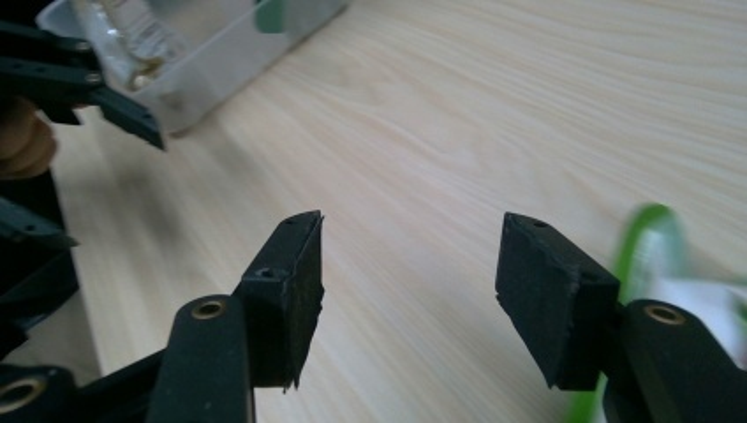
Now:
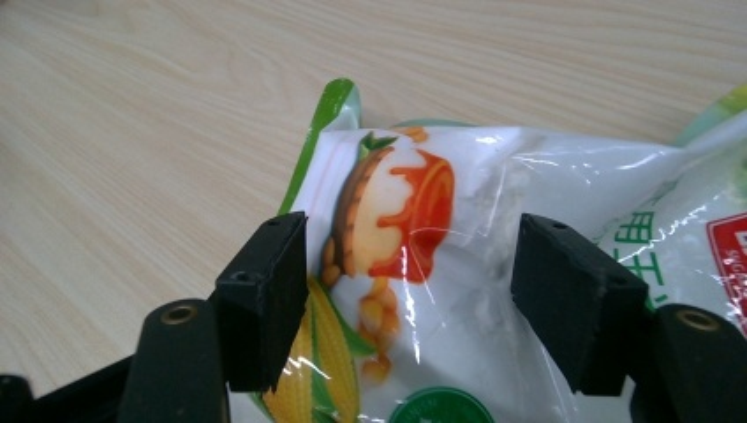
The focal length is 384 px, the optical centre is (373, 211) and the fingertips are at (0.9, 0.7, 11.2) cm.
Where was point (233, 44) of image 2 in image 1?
[480, 128]
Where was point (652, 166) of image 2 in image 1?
out of view
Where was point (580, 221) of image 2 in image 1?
out of view
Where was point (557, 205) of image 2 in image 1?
out of view
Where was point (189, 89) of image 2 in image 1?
[438, 169]
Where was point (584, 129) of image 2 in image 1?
out of view
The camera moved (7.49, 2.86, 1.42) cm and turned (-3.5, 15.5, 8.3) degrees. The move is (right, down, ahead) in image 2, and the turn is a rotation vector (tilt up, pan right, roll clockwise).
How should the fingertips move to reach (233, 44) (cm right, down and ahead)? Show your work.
Match in image 1: (480, 128)
Lens distortion: small
Corrected for the turn = (480, 128) rotated by (3.5, -15.5, -8.3) degrees = (360, 99)
Shift in x = 360 - 233 = 127 px
Pixels from centre = 360 - 373 = -13 px
Depth = (focal length * move right - pixels from centre * move ahead) / shift = (384 * 7.49 - (-13) * 1.42) / 127 = (2876.16 - (-18.46)) / 127 = 2894.62 / 127 = 22.8 cm
Right of the camera = (x - centre x) * depth / focal length = (233 - 373) * 22.8 / 384 = -8.3 cm
Down from the camera = (y - centre y) * depth / focal length = (44 - 211) * 22.8 / 384 = -9.9 cm
From the fingertips = (right, down, depth) - fingertips = (-8.3, -9.9, 22.8) - (0.9, 0.7, 11.2) = (-9.2, -10.6, 11.6) cm
Would closing now pinch that exact spot? no
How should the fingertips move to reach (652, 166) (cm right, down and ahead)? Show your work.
Match in image 1: out of view, so can't triangulate
Depth by eye ≈ 11.3 cm
Right of the camera = (x - centre x) * depth / focal length = (652 - 373) * 11.3 / 384 = 8.2 cm
Down from the camera = (y - centre y) * depth / focal length = (166 - 211) * 11.3 / 384 = -1.3 cm
From the fingertips = (right, down, depth) - fingertips = (8.2, -1.3, 11.3) - (0.9, 0.7, 11.2) = (7.3, -2.0, 0.1) cm
Would closing now pinch that exact spot? no
